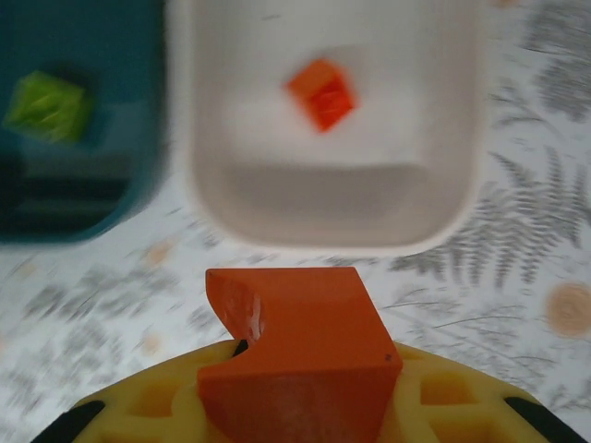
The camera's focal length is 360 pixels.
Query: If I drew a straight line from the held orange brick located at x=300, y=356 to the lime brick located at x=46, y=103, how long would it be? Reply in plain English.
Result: The distance is about 24.0 cm.
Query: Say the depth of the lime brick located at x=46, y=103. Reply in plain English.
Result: 21.9 cm, roughly.
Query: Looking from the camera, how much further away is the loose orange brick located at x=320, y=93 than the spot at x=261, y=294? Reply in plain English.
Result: Close to 14.1 cm.
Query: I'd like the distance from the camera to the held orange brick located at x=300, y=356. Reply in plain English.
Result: Approximately 6.3 cm.
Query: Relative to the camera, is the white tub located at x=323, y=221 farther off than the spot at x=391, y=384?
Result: Yes
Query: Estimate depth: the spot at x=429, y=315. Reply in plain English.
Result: That's 25.8 cm.
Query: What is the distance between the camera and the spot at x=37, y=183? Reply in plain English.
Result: Close to 24.1 cm.
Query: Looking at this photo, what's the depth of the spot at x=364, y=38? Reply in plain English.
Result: I'd estimate 24.9 cm.
